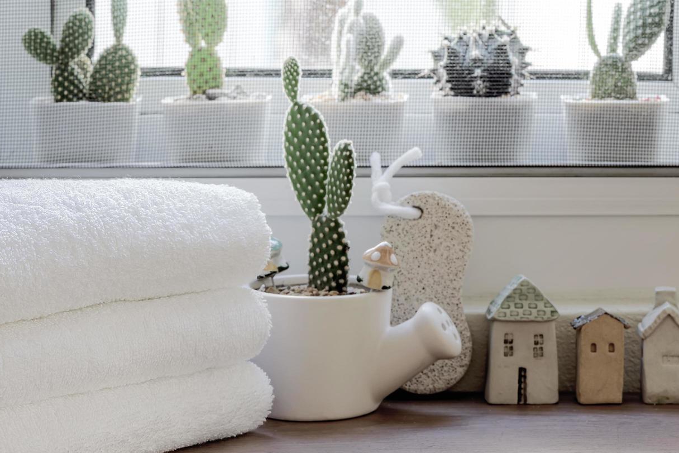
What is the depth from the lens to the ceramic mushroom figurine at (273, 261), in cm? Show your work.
Opposite edges: (274, 237), (259, 279)
Real size parallel to the image plane: about 3.1 cm
Size in the image = sqrt((274 - 259)^2 + (279 - 237)^2) = 45 px
Focal length: about 1950 px
Depth = focal length * real size / size in the image = 1950 * 3.1 / 45 = 134.3 cm
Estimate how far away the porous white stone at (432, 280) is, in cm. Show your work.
Opposite edges: (427, 191), (427, 394)
Real size parallel to the image plane: about 14.1 cm
Size in the image = 394 - 191 = 203 px
Depth = focal length * real size / size in the image = 1950 * 14.1 / 203 = 135.4 cm
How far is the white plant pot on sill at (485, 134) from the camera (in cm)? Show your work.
Opposite edges: (434, 129), (533, 129)
Real size parallel to the image plane: about 7.1 cm
Size in the image = 533 - 434 = 99 px
Depth = focal length * real size / size in the image = 1950 * 7.1 / 99 = 139.8 cm
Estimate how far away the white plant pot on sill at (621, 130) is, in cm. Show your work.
Opposite edges: (565, 129), (663, 128)
Real size parallel to the image plane: about 7.0 cm
Size in the image = sqrt((663 - 565)^2 + (129 - 128)^2) = 98 px
Depth = focal length * real size / size in the image = 1950 * 7.0 / 98 = 139.3 cm
